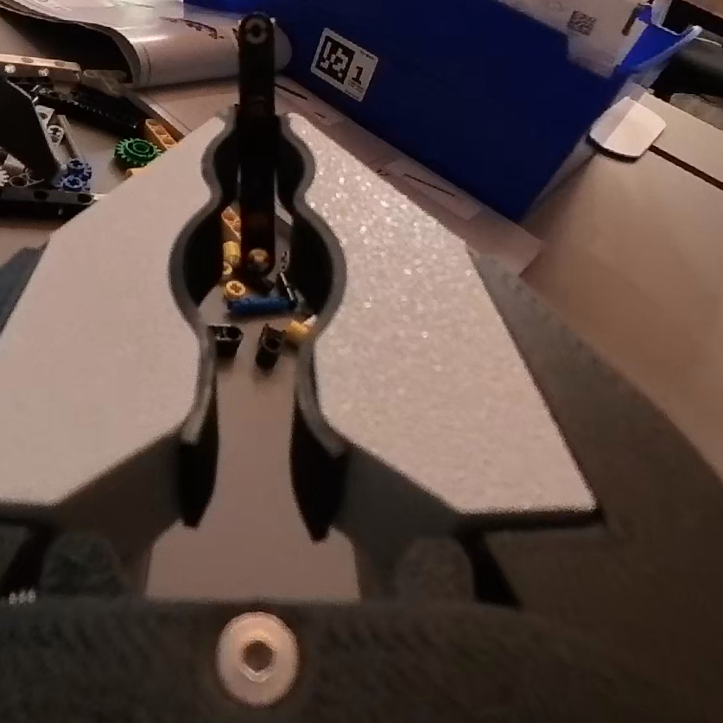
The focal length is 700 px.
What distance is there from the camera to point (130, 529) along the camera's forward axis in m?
0.074

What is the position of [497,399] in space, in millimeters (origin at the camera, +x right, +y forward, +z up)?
(14, 80, -3)

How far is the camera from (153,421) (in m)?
0.073

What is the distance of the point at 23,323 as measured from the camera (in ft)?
0.261

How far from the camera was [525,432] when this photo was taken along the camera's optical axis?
0.256 ft

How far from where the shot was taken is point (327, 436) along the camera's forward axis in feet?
0.248

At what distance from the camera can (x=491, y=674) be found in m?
0.059

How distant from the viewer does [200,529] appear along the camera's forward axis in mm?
196

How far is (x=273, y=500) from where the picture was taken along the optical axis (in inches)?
8.33

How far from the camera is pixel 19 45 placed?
0.320m
